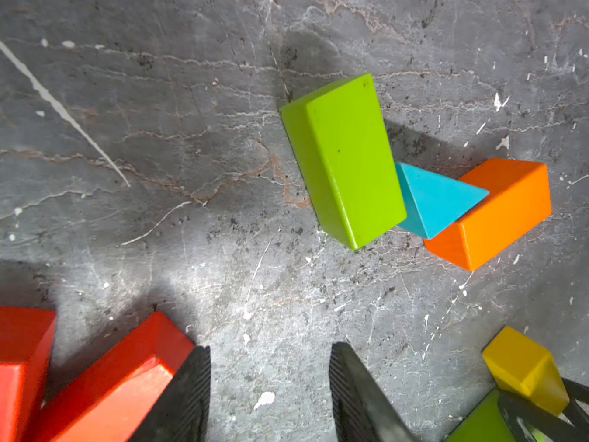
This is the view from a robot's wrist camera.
whats the distance gripper tips -> the green block at 334,123
(in mm) Leave out the unit. 81
If we only count the gripper's forward direction, how far is the orange block at 511,211 from the fingertips (mm)? Leave out the unit. 67
Does the ray from the fingers go within 50 mm of the teal triangle? Nope.
you're the gripper. is the red block at 83,426 less than 30 mm from your fingertips? Nope.
Quick check: fingertips to the teal triangle, along the approach axis, how far (mm)? Leave out the unit. 55
The orange block at 511,211: how far above or below the gripper axis, as the wrist camera sees it (mm)? Leave out the unit. Count up as positive. +17
how far sideways is the orange block at 511,211 from the tool tip
(in mm) Leave out the unit. Use signs: + is right. +122
